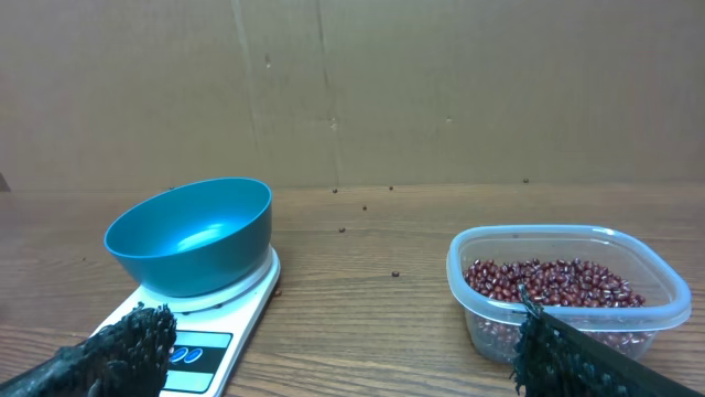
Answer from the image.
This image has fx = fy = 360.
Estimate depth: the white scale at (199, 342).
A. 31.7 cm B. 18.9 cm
A. 31.7 cm
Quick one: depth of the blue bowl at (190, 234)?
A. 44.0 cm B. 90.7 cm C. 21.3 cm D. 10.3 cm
A. 44.0 cm
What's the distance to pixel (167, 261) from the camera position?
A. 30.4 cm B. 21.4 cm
A. 30.4 cm
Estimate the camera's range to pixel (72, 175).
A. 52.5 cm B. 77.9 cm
B. 77.9 cm
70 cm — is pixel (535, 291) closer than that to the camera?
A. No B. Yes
B. Yes
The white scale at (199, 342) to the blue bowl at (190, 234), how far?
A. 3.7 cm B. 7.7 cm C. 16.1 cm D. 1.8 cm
C. 16.1 cm
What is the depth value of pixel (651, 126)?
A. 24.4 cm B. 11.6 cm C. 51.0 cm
C. 51.0 cm
